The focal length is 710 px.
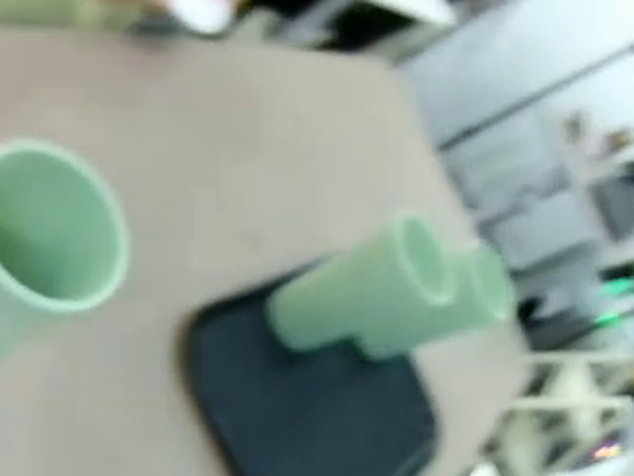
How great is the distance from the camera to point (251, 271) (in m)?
0.682

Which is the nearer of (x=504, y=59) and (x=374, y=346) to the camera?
(x=374, y=346)

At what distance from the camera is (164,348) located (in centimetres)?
55.4

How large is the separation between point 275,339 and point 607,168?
2125 millimetres

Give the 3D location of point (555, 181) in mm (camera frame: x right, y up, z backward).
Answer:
(829, 208, -2382)

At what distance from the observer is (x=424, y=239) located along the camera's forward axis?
641 millimetres

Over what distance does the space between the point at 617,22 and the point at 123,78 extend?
9.011 feet

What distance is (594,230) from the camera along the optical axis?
2187 mm

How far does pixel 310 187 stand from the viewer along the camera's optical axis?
0.831 m

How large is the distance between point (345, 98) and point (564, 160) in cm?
137.4

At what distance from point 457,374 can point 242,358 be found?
41.4 centimetres

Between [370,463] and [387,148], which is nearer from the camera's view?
[370,463]

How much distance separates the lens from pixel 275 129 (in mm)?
827

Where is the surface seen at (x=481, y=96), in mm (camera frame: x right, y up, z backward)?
(746, 654, -3138)

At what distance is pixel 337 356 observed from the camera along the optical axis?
2.404 ft

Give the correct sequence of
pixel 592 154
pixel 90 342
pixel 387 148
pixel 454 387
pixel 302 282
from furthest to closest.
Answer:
pixel 592 154 > pixel 387 148 > pixel 454 387 > pixel 302 282 > pixel 90 342

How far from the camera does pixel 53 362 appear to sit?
46.6 cm
